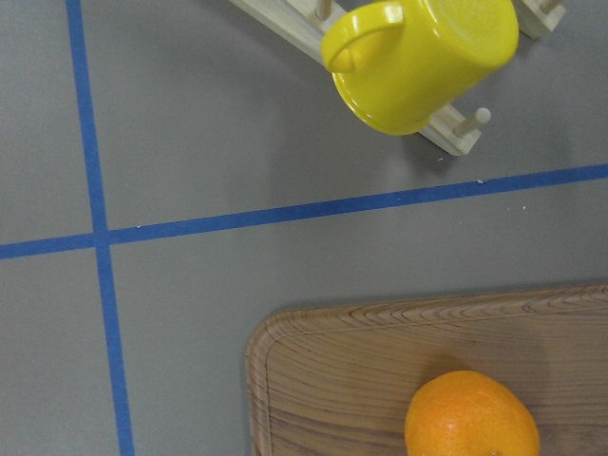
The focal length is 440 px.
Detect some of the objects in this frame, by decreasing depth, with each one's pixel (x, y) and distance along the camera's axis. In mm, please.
- brown wooden tray: [336, 381], 292 mm
- wooden mug rack: [303, 24], 290 mm
- orange fruit: [458, 412], 243 mm
- yellow mug: [394, 64], 212 mm

